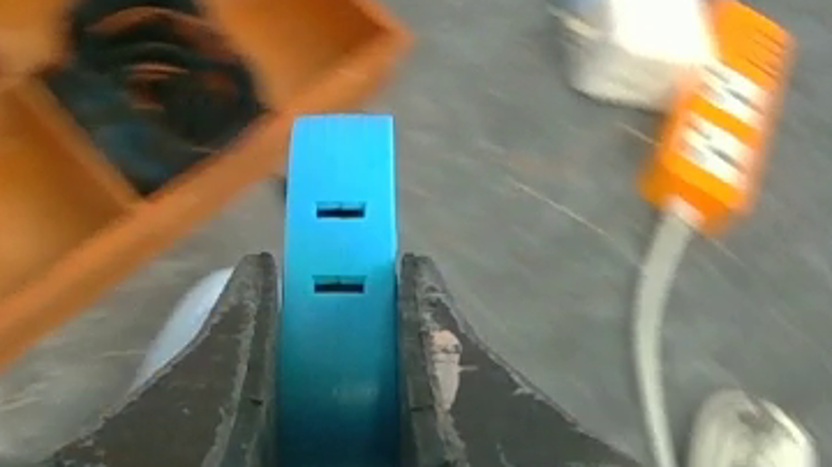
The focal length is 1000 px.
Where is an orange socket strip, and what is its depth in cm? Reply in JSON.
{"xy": [703, 169], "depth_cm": 54.3}
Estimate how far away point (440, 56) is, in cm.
57.3
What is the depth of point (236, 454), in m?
0.08
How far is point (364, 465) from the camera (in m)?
0.13
